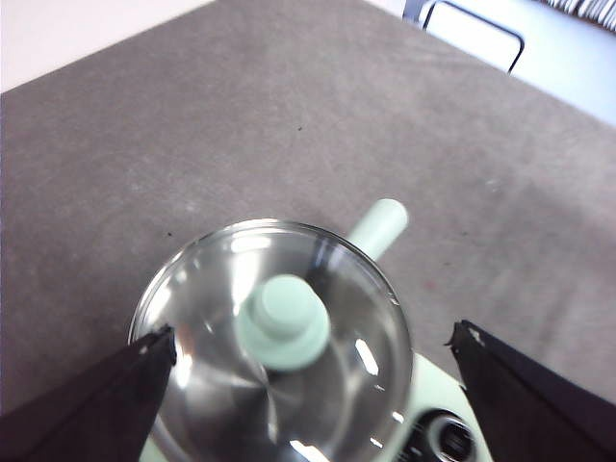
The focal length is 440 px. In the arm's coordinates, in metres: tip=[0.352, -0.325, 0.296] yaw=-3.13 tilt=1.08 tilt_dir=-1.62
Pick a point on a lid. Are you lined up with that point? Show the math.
Lid: at (278, 337)
Where the gripper would land if it went straight down: (295, 453)
Offset right in the image ≈ -0.010 m
Offset up in the image ≈ 0.044 m
Image right, in the arm's axes = (cos(yaw), sin(yaw)) = (cos(-3.13), sin(-3.13)) = (-1.000, -0.012)
Image up, in the arm's axes = (-sin(yaw), cos(yaw)) = (0.012, -1.000)
Move = offset right * image right + offset up * image up = -0.010 * (-1.000, -0.012) + 0.044 * (0.012, -1.000) = (0.011, -0.044) m
Goal = tip + move = (0.352, -0.325) + (0.011, -0.044) = (0.363, -0.369) m
Distance to move = sqrt(0.011^2 + (-0.044)^2) = 0.045 m
Lined up (within 0.02 m)? 0.045 >= 0.02, so no
